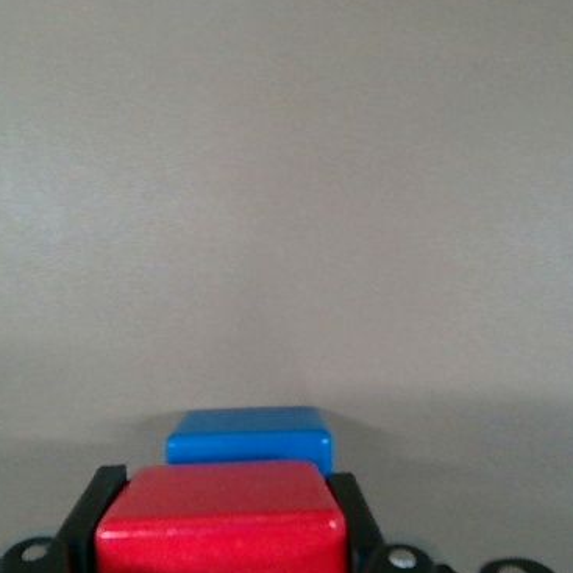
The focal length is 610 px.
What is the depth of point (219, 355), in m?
0.23
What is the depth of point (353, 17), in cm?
23.5
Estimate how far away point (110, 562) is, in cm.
12.2
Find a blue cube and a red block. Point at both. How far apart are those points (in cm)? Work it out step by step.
Blue cube: at (249, 434), depth ≈ 18.5 cm
Red block: at (219, 555), depth ≈ 12.5 cm
Offset across the image ≈ 1.1 cm
Depth offset = 18.5 − 12.5 = 6.0 cm
Distance = √(offset across the image² + depth offset²) = √(1.1² + 6.0²) = 6.1 cm
